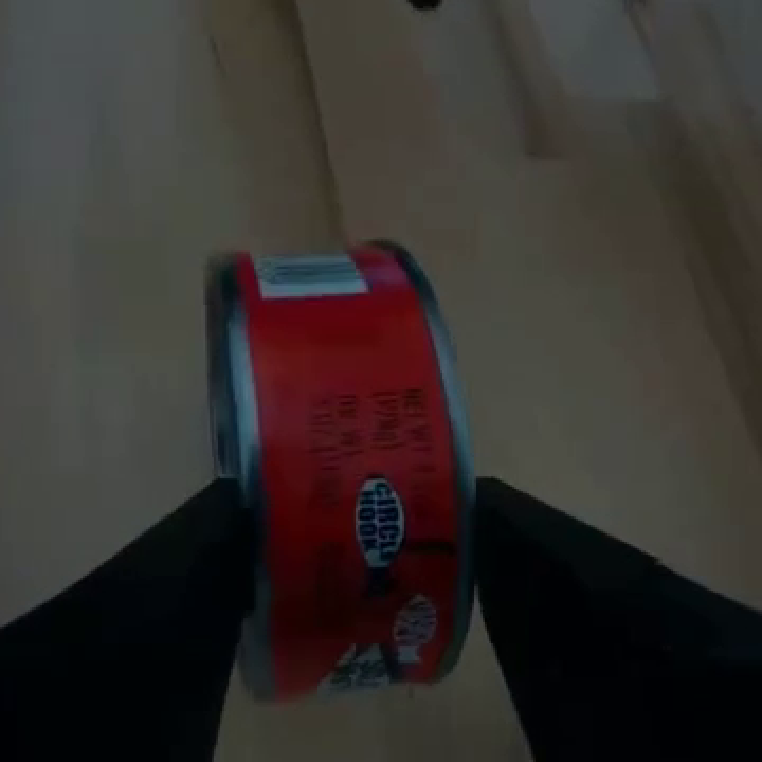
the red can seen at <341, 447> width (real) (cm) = 3.2
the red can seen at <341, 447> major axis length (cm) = 6.4
